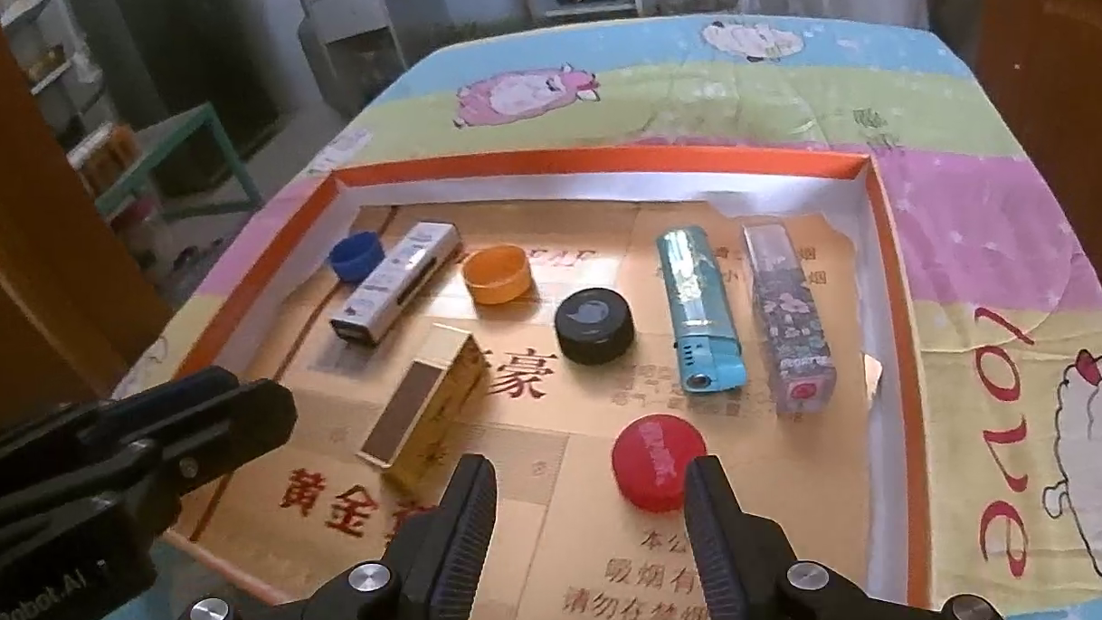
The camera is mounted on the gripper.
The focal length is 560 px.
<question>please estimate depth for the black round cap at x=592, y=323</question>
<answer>The depth is 205 mm.</answer>
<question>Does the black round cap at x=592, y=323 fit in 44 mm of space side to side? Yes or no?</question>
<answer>yes</answer>
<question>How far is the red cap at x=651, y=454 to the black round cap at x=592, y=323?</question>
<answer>About 59 mm apart.</answer>
